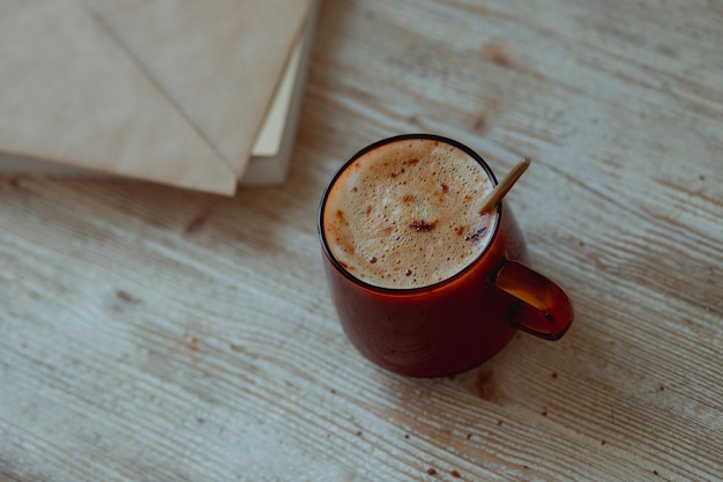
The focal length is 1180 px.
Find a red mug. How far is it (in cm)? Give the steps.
Location: (447, 303)
Edge pixels: (334, 301), (567, 298)
Size in pixels = sqrt((567 - 334)^2 + (301 - 298)^2) = 233 px
True size ≈ 10.8 cm
Depth = focal length * true size / size in pixels = 1180 * 10.8 / 233 = 54.7 cm
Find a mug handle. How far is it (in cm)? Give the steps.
Location: (534, 301)
Edge pixels: (501, 267), (564, 333)
Size in pixels = sqrt((564 - 501)^2 + (333 - 267)^2) = 91 px
True size ≈ 4.1 cm
Depth = focal length * true size / size in pixels = 1180 * 4.1 / 91 = 53.2 cm
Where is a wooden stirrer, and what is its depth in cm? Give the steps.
Location: (505, 185)
Edge pixels: (479, 213), (528, 158)
Size in pixels = sqrt((528 - 479)^2 + (213 - 158)^2) = 74 px
True size ≈ 3.2 cm
Depth = focal length * true size / size in pixels = 1180 * 3.2 / 74 = 51.0 cm
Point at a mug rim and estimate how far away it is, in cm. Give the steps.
Location: (374, 147)
Edge pixels: (323, 251), (492, 172)
Size in pixels = sqrt((492 - 323)^2 + (251 - 172)^2) = 187 px
True size ≈ 8.8 cm
Depth = focal length * true size / size in pixels = 1180 * 8.8 / 187 = 55.5 cm
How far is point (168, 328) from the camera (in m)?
0.638
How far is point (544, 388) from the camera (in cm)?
59.2
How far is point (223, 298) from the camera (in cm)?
64.5
